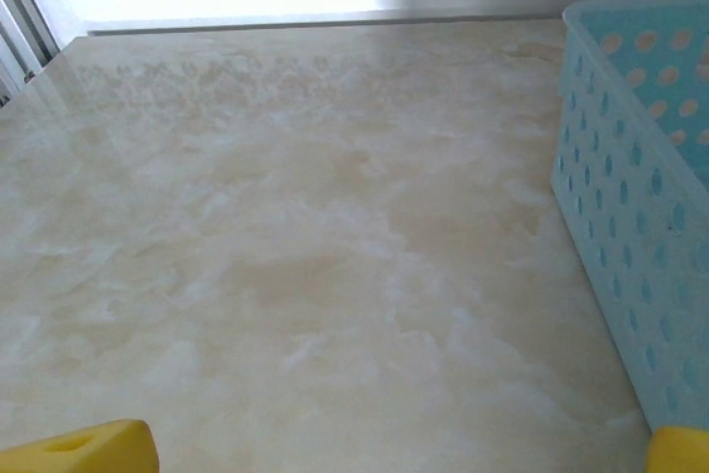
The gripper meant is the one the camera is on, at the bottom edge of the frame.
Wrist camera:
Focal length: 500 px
How far ahead of the fingertips is the blue basket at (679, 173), measured along the gripper's pointing direction in cm? Answer: 5.3 centimetres
Is the gripper's aim off the blue basket by no more than 4.8 centimetres? Yes or no? Answer: no
